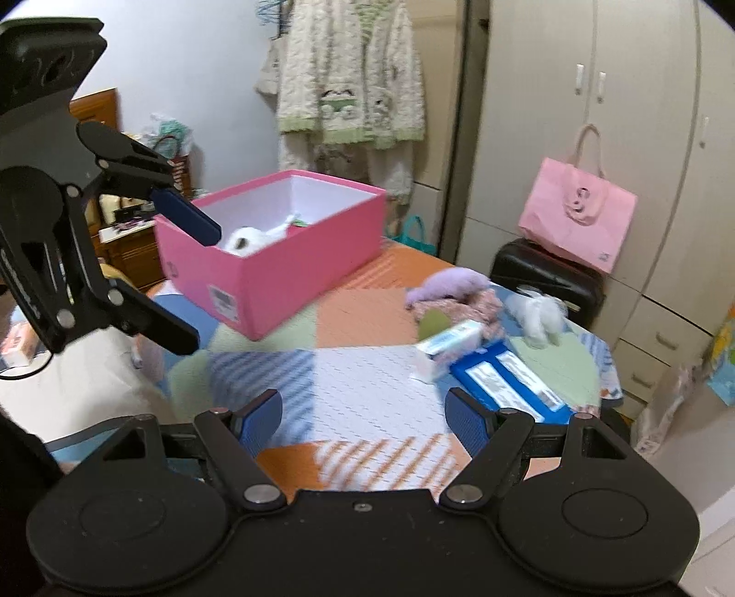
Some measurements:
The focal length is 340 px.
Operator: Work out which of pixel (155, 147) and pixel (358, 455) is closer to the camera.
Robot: pixel (358, 455)
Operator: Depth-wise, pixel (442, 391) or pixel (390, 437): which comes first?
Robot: pixel (390, 437)
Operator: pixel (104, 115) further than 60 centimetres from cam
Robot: yes
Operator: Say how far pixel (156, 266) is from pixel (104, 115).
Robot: roughly 68.7 centimetres
